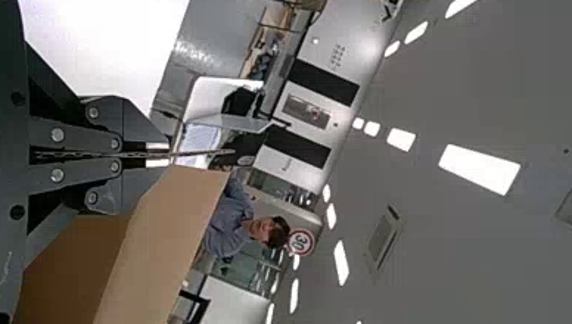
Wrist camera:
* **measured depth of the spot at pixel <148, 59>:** 47 cm
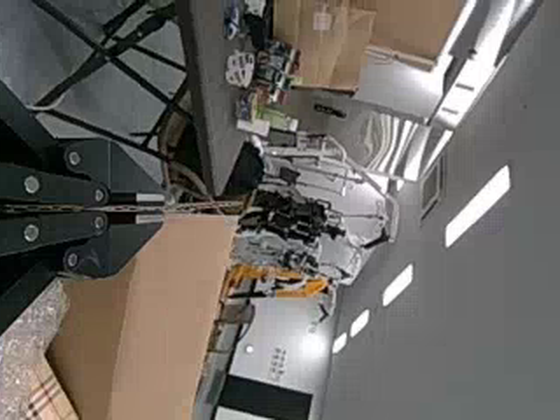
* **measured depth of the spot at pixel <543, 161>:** 272 cm
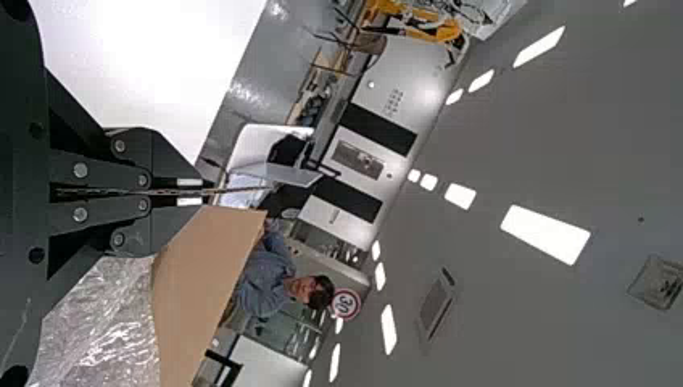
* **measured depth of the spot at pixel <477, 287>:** 351 cm
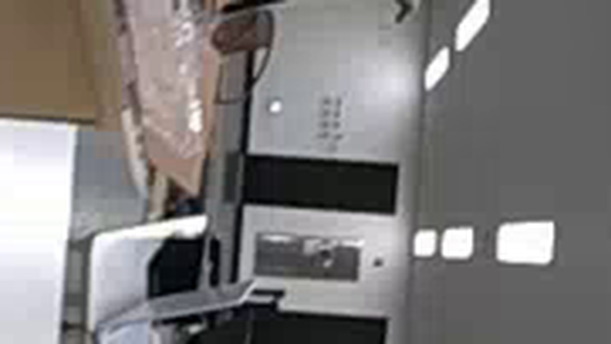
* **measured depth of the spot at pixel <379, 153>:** 973 cm
